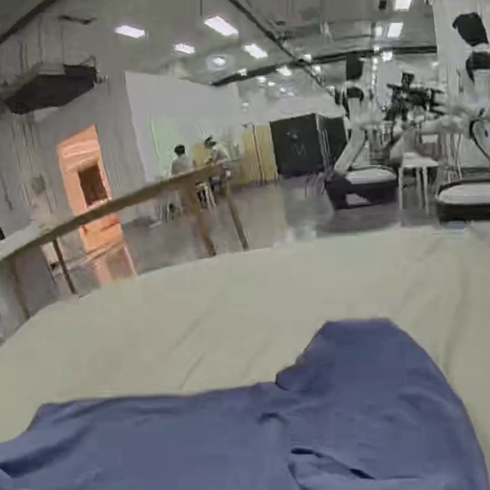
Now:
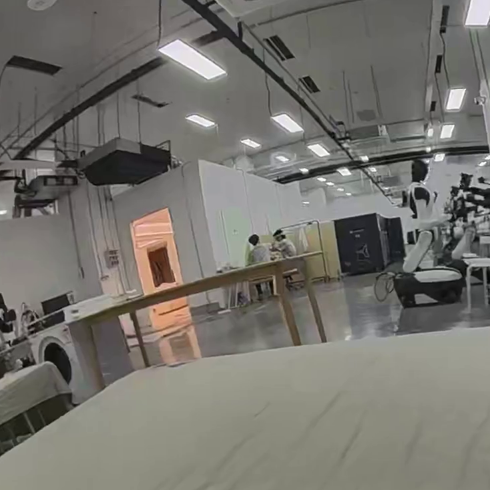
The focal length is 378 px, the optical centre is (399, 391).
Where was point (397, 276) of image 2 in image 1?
[328, 178]
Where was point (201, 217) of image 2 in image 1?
[130, 131]
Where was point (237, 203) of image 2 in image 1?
[168, 112]
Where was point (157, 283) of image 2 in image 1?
[90, 201]
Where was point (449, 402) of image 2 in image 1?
[306, 316]
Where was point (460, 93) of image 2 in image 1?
out of view
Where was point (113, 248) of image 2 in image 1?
[39, 175]
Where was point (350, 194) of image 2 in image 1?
[292, 94]
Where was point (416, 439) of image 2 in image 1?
[256, 360]
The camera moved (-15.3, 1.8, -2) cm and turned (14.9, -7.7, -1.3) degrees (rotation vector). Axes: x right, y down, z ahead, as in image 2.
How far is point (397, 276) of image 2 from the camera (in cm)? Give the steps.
Same point in image 1: (328, 178)
Lens distortion: too large to triangulate
Depth ~ 379.5 cm
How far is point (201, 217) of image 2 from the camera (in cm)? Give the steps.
Same point in image 1: (130, 131)
Lens distortion: too large to triangulate
Depth ~ 592.4 cm
